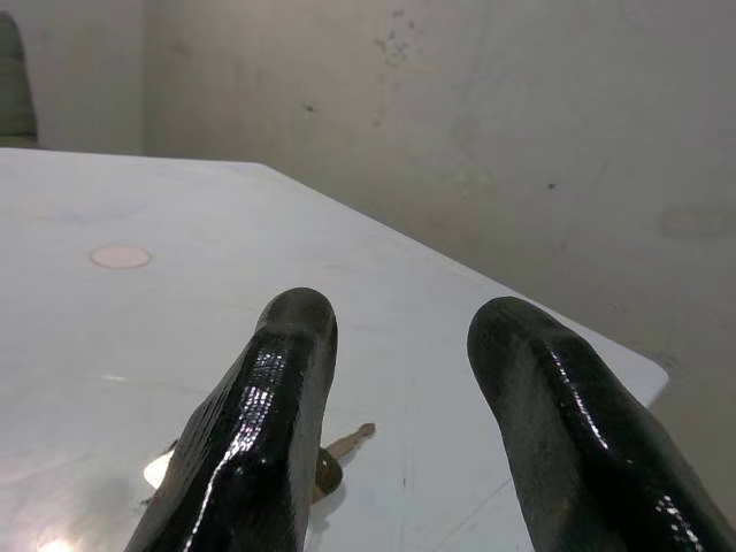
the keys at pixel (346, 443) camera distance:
11.5 inches
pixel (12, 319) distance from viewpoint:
13.0 inches
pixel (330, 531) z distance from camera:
9.3 inches
